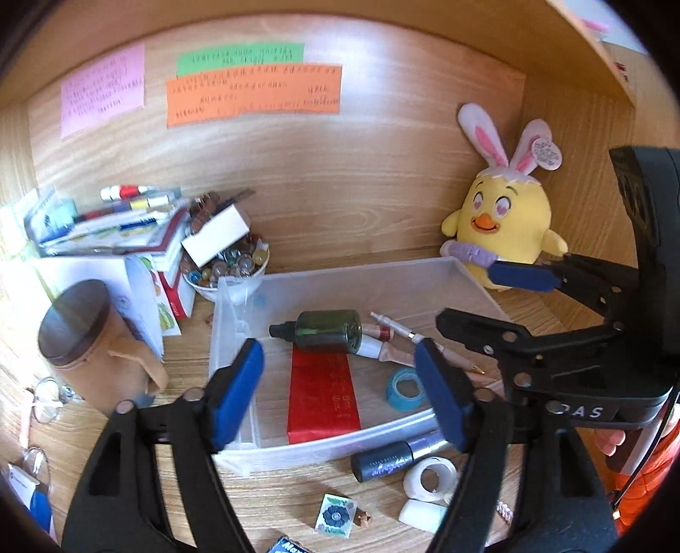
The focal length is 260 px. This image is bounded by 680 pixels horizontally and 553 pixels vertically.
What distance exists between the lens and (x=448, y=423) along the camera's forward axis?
0.071 metres

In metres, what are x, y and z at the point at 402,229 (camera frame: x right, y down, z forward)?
(0.101, -0.073, 0.409)

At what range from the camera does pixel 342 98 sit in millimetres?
264

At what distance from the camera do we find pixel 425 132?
0.315m

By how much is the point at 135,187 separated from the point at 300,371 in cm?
29.1

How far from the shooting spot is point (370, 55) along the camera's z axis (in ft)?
0.758

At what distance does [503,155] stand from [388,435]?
39.0cm

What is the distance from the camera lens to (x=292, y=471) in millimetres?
165

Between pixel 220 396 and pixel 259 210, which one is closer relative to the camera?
pixel 220 396

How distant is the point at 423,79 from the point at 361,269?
27.0 cm

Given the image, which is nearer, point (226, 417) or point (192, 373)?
point (226, 417)

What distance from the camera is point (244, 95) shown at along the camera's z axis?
0.231 metres

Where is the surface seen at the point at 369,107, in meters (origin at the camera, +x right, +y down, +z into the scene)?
(0.038, -0.211, 0.278)

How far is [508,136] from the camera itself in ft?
1.092

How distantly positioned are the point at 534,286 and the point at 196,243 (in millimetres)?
309

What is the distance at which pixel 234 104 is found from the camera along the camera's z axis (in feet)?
0.768

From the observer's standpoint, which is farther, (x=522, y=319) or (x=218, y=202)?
(x=522, y=319)

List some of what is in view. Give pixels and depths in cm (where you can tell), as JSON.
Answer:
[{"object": "beige tube", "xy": [385, 351], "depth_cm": 24.5}, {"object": "blue tape roll", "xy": [406, 389], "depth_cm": 22.6}, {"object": "dark green bottle", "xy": [327, 330], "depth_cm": 22.8}, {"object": "yellow chick plush", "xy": [504, 217], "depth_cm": 28.6}, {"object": "red packet", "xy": [323, 394], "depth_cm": 20.1}, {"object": "brown lidded cup", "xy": [85, 340]}]
